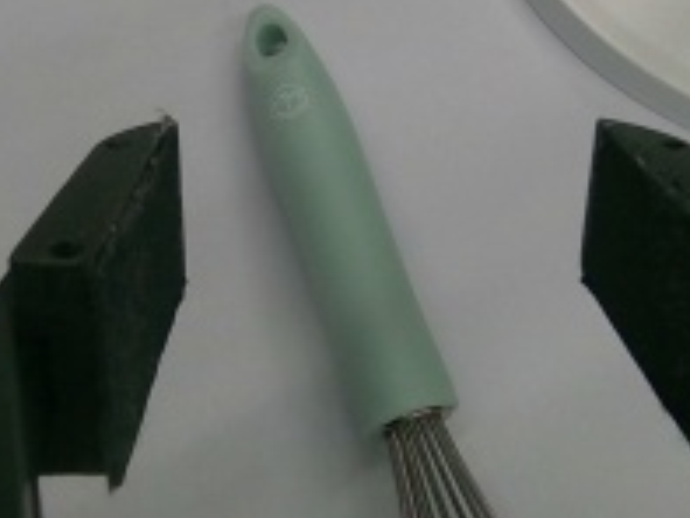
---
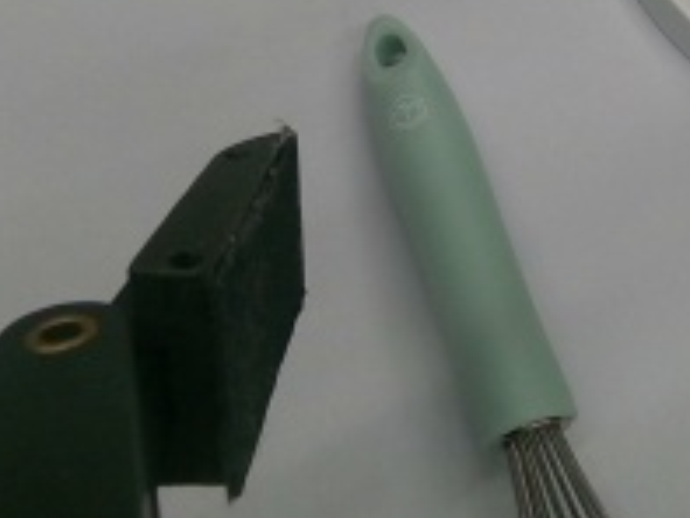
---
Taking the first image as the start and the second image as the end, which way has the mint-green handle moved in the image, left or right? right
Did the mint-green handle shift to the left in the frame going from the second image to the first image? yes
